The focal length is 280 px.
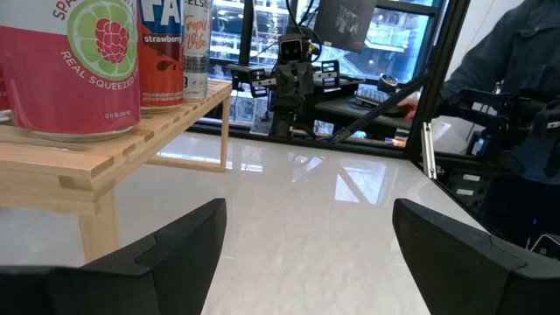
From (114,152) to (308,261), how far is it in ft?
0.854

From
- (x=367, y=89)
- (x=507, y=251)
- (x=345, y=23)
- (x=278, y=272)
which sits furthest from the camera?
(x=367, y=89)

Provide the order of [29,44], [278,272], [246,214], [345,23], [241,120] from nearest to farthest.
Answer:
[29,44], [278,272], [246,214], [241,120], [345,23]

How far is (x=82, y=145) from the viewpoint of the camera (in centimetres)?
15.8

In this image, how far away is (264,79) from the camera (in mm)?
581

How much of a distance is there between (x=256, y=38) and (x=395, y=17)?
9.449ft

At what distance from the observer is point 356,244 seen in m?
0.389

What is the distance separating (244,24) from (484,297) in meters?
1.268

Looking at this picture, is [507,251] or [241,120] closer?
[507,251]

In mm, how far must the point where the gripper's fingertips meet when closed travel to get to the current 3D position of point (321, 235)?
304

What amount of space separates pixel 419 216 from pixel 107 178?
0.148 metres

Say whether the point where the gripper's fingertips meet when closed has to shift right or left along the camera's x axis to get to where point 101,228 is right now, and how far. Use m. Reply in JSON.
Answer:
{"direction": "left", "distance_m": 0.106}

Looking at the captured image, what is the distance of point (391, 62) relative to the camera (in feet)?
11.653

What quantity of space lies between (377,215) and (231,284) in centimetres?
27.8

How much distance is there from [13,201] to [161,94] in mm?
126

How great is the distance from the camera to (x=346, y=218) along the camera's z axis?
449 mm

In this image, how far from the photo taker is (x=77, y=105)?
0.152m

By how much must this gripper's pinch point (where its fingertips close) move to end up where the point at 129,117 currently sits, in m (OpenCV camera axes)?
(-0.106, -0.046, 0.068)

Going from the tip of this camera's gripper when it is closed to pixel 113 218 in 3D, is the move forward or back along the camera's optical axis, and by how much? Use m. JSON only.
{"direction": "forward", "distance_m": 0.047}

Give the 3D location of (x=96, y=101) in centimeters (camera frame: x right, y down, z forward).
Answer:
(-10.4, -3.3, 15.8)

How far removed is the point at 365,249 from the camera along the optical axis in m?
0.381

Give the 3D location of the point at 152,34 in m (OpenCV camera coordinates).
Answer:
(-0.099, -0.096, 0.214)

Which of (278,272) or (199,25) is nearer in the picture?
(199,25)

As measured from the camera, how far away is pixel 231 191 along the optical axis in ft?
1.575

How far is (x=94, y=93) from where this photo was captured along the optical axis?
0.510 ft

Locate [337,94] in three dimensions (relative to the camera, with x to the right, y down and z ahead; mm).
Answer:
(230, -276, 1193)

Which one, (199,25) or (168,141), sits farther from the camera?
(199,25)
